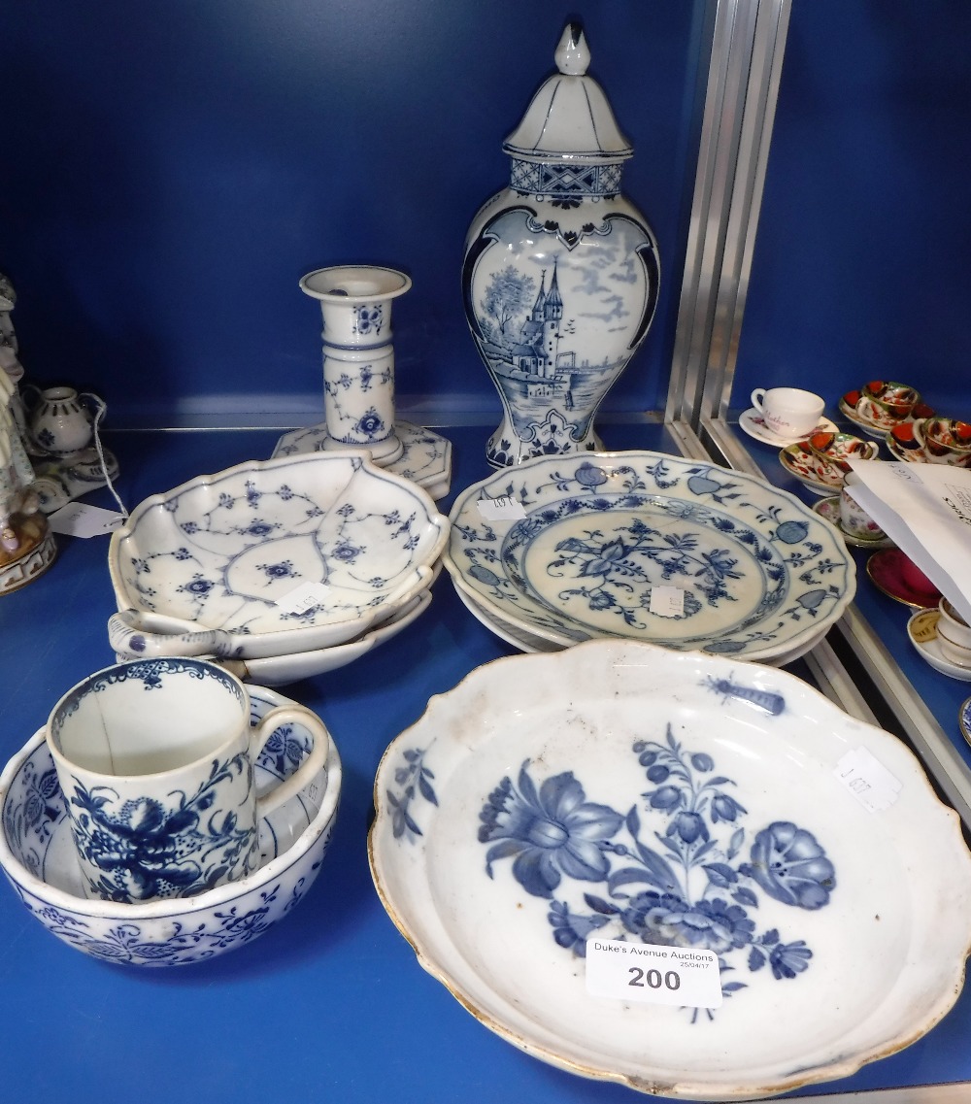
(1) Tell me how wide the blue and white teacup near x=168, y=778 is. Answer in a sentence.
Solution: In reality, the blue and white teacup near x=168, y=778 is 11.1 cm wide.
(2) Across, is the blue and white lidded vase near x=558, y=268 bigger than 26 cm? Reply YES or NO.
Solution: NO
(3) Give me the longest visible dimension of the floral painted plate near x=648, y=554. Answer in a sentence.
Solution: From one end to the other, the floral painted plate near x=648, y=554 is roughly 23.3 cm.
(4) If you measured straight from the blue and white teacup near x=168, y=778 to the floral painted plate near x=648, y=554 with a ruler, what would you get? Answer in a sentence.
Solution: The real-world distance between the blue and white teacup near x=168, y=778 and the floral painted plate near x=648, y=554 is approximately 36.2 cm.
